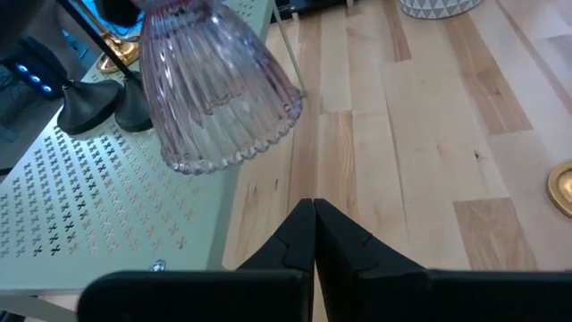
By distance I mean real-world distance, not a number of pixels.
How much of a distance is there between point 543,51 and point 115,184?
473 millimetres

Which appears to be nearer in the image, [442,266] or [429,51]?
[442,266]

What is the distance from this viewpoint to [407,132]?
13.26 inches

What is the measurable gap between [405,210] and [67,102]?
33.7 cm

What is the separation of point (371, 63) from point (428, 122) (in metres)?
0.143

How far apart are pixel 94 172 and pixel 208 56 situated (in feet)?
0.566

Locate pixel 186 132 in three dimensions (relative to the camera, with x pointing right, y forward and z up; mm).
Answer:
(-39, 111, 12)

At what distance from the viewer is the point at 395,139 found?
33.6 centimetres

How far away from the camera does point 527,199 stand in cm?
25.3

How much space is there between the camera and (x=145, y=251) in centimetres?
15.7

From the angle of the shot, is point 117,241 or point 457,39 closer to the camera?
point 117,241

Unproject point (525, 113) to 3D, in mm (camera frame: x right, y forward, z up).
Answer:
(251, 303, 54)

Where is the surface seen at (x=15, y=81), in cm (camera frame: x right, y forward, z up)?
(-285.6, 300.7, 86.6)

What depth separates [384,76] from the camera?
0.405 meters

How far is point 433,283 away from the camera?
3.5 cm

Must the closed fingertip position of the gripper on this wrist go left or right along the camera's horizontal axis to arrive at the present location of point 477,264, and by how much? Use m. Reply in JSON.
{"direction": "right", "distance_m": 0.146}

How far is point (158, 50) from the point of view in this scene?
107 mm

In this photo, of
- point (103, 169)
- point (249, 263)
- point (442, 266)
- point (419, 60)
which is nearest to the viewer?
point (249, 263)

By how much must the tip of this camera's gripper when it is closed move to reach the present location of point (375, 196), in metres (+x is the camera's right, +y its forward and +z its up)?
(0.082, 0.193, -0.014)

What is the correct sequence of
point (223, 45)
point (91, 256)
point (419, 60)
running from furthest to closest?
point (419, 60), point (91, 256), point (223, 45)

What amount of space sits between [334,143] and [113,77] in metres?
0.264

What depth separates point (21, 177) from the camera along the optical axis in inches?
9.87

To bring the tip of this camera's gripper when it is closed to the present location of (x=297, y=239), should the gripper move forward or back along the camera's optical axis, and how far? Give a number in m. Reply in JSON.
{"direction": "back", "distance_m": 0.037}

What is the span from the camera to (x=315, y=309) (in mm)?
256

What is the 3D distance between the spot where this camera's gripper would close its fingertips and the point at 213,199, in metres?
0.075

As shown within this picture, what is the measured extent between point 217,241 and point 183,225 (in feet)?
0.080

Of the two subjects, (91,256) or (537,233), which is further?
(537,233)
